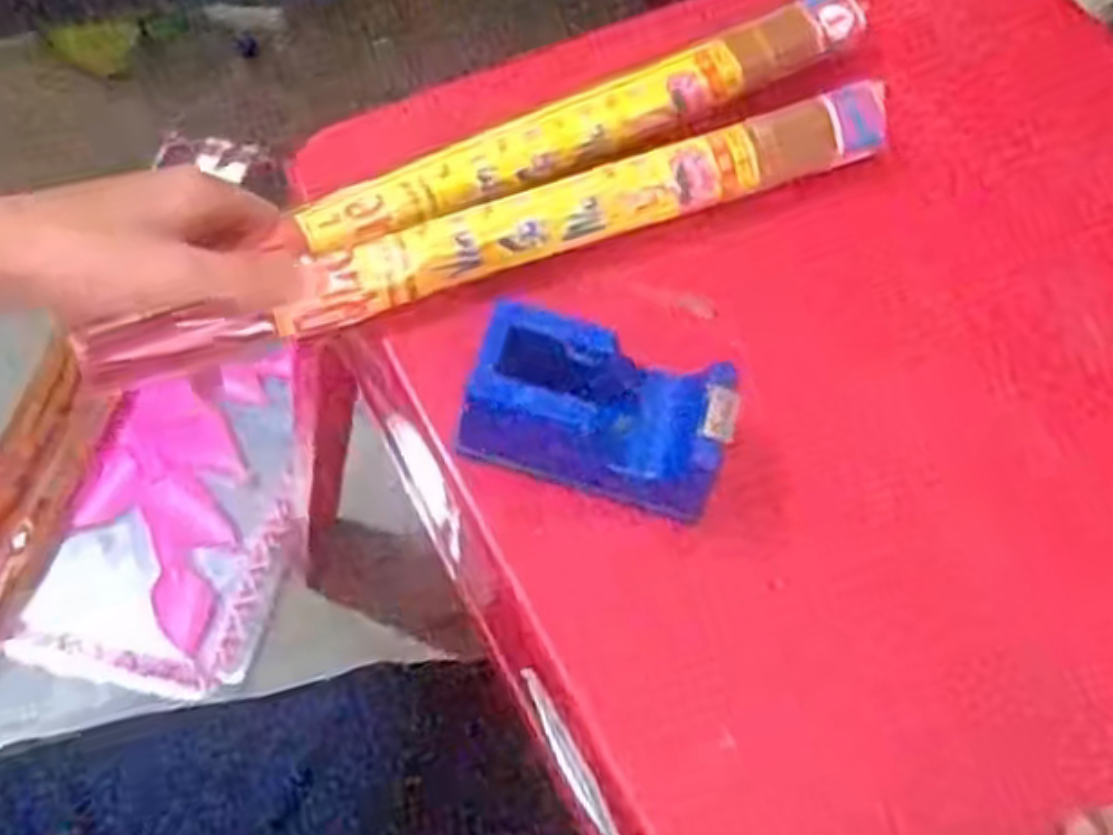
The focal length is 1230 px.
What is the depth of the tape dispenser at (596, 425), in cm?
48.6
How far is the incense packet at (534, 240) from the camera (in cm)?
54.3
